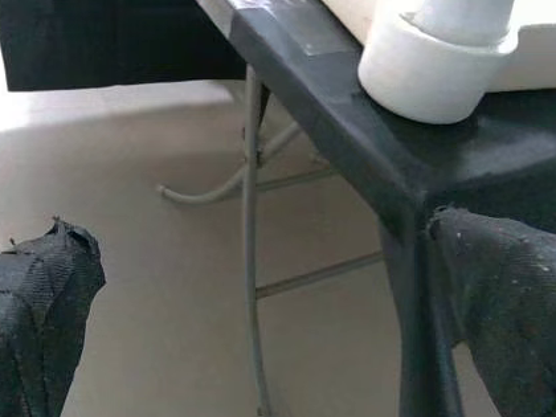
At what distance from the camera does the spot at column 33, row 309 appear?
Around 7.1 centimeters.
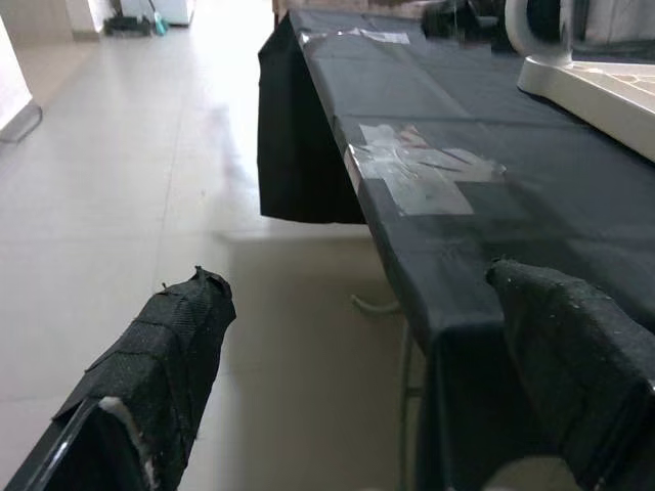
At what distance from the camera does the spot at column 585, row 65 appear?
Around 50.0 centimeters.
